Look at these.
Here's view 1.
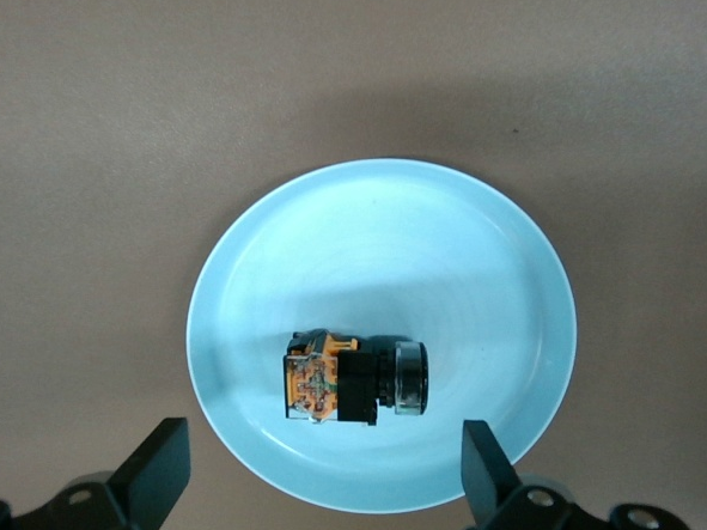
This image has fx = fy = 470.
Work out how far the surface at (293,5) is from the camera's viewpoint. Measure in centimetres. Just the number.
19.8
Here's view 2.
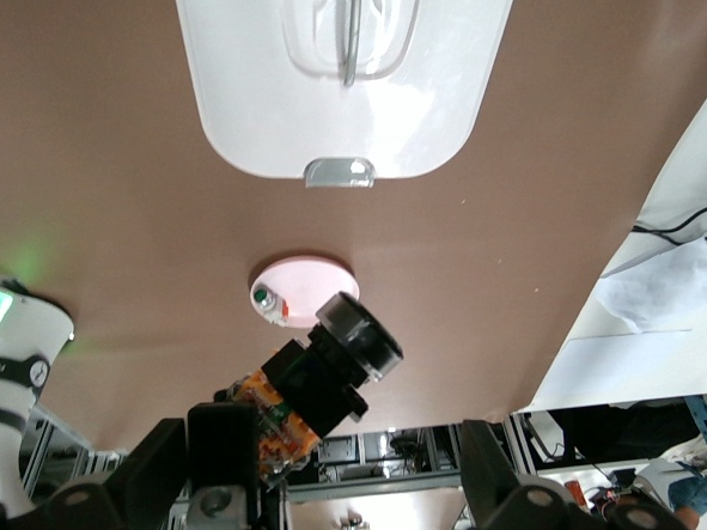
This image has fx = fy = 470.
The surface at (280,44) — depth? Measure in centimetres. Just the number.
34.1
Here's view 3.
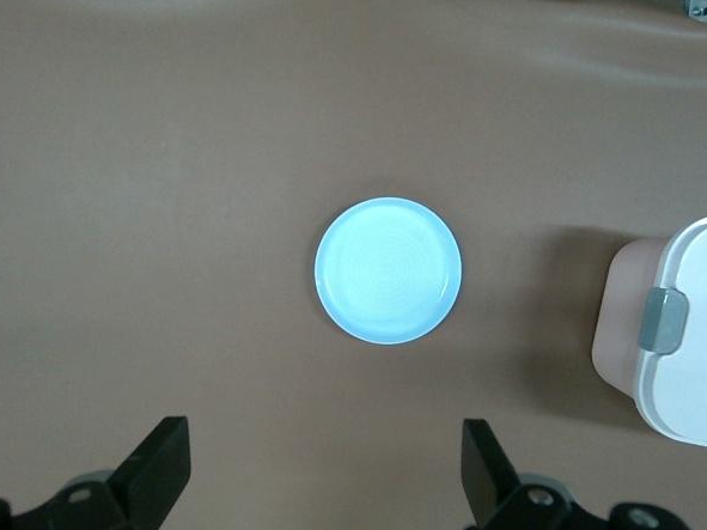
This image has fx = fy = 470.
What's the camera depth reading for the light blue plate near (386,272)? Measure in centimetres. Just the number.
59.9
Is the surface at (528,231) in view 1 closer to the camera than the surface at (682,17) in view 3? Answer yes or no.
yes
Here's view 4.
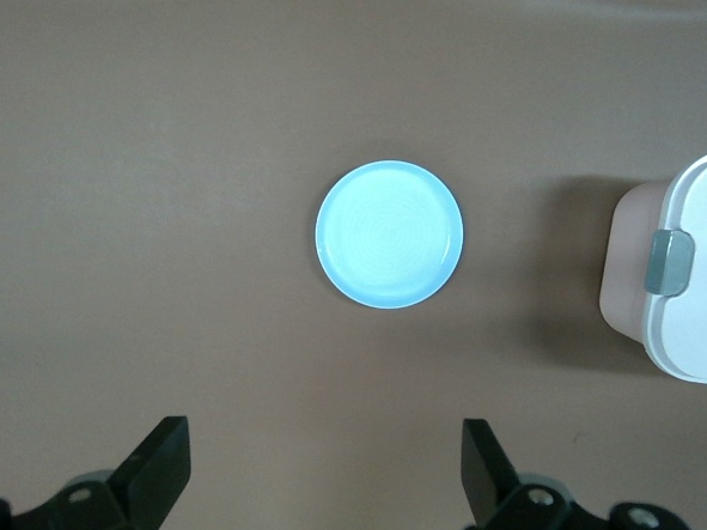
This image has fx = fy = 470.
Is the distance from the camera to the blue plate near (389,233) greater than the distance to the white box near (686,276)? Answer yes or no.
yes
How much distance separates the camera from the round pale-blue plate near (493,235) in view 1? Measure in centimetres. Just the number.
21.6
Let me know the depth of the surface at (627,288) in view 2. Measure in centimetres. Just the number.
87.2
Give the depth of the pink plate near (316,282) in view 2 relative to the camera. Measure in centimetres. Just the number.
77.1
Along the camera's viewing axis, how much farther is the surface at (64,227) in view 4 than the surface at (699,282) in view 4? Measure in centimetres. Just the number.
13.2
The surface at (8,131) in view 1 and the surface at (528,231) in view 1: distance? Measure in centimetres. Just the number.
24.1
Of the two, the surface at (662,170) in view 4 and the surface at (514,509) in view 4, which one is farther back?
surface at (662,170) in view 4
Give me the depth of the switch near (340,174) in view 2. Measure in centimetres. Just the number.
42.7
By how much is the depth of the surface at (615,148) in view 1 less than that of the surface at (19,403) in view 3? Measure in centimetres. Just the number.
37.9
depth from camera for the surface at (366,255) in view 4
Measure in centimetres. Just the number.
59.7
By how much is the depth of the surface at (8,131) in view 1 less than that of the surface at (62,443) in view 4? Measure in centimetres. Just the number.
40.6
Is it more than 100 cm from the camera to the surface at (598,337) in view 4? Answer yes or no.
no
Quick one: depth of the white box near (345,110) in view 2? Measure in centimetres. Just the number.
38.3
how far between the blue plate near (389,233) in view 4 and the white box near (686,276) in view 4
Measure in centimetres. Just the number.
32.1
